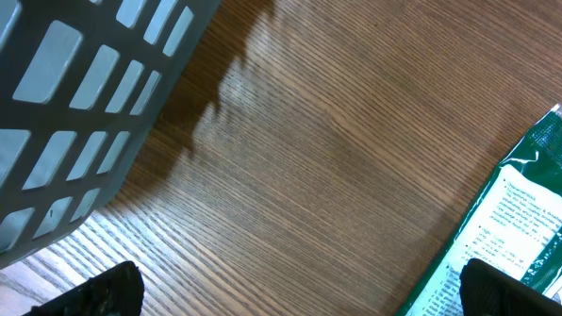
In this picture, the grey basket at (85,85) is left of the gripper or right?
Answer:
left
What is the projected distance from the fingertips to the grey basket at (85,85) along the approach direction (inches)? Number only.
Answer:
2.4
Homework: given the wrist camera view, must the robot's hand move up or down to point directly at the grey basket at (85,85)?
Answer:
up
